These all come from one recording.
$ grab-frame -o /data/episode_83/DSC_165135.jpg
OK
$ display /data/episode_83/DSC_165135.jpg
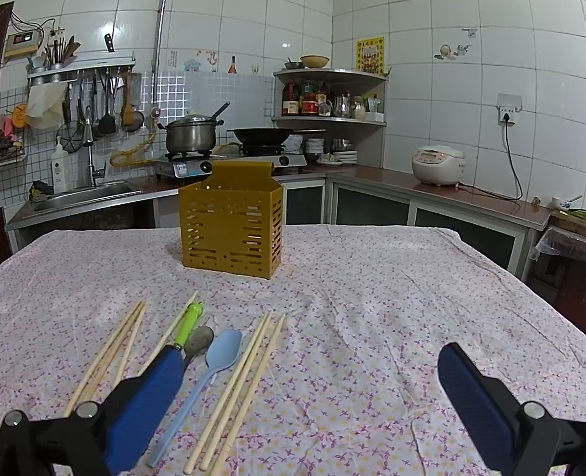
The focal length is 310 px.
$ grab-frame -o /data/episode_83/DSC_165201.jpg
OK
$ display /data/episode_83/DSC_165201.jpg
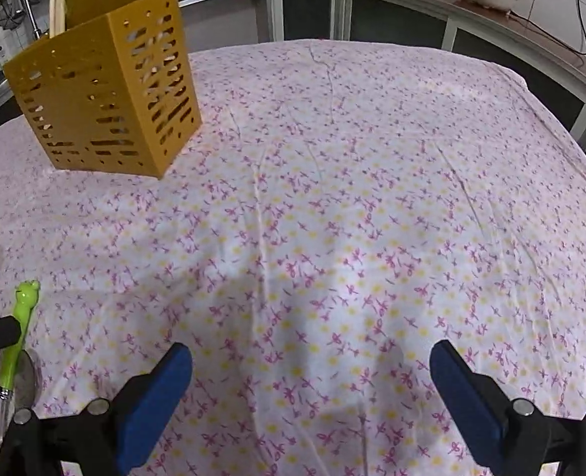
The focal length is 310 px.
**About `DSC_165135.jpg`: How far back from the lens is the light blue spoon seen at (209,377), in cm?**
26.1 centimetres.

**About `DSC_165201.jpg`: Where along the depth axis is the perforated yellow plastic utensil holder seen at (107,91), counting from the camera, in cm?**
15.7 centimetres.

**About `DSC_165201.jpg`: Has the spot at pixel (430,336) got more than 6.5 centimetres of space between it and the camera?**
Yep.

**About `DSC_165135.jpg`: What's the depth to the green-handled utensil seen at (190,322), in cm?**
33.0 centimetres.

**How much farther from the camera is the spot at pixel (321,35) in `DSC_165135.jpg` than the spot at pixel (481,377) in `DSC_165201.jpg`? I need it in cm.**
193.1 centimetres.

